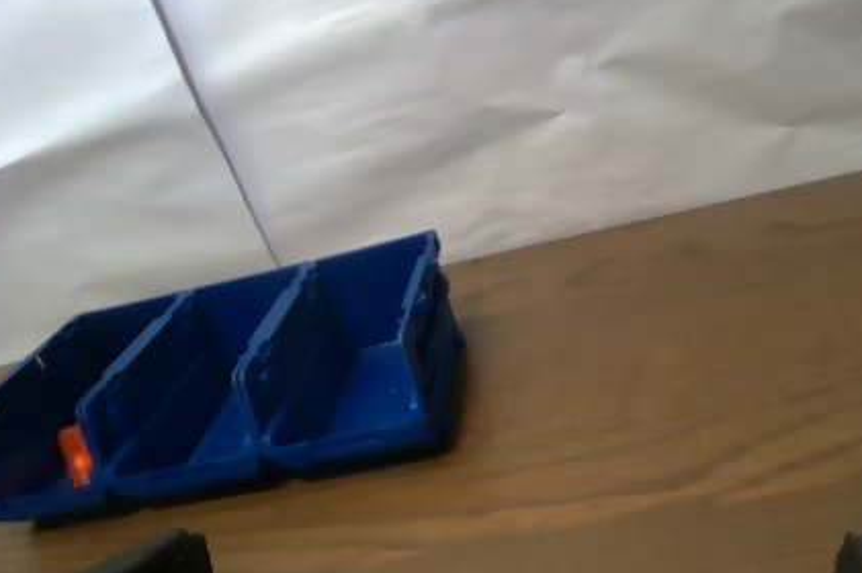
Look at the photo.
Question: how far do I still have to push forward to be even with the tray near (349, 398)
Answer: 311 millimetres

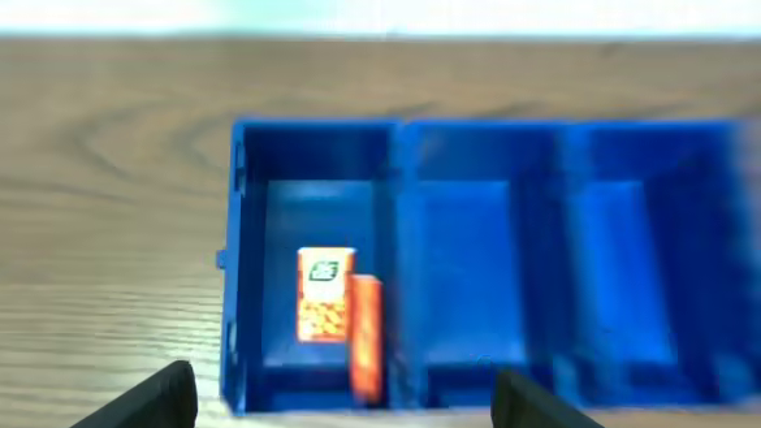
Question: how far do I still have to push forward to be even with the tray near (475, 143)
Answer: 188 millimetres

